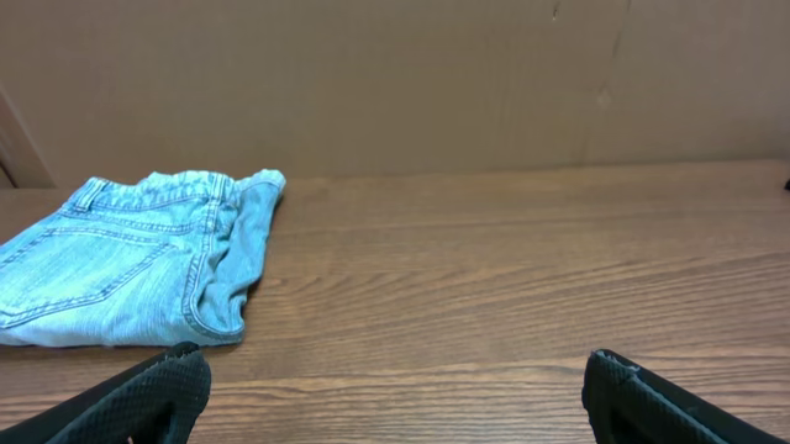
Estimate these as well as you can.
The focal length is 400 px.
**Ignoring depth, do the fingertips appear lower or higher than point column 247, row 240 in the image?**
Lower.

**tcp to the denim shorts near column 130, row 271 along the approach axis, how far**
22.3cm.

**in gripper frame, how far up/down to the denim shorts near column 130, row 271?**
12.0cm down.

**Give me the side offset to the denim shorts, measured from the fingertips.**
23.4cm to the left.

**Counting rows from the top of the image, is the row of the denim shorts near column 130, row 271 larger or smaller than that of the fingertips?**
Smaller.

